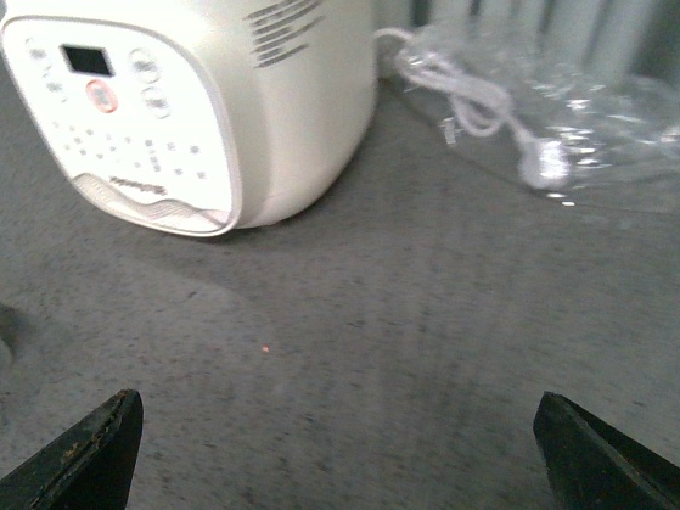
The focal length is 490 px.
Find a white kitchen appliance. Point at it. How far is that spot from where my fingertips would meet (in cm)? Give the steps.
Where the fingertips would meet: at (329, 407), depth ~ 10.0 cm
White kitchen appliance: at (195, 116), depth ~ 24.9 cm
Forward = object depth - fingertip depth = 24.9 - 10.0 = 14.9 cm
Right of the fingertips ~ -5.8 cm
Down from the fingertips ~ -11.6 cm
Straight-line distance = sqrt(forward**2 + right**2 + down**2) = sqrt(14.9**2 + (-5.8)**2 + (-11.6)**2) = 19.8 cm
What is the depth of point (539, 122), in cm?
34.2
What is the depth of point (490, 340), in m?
0.268
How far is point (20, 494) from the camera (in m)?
0.069
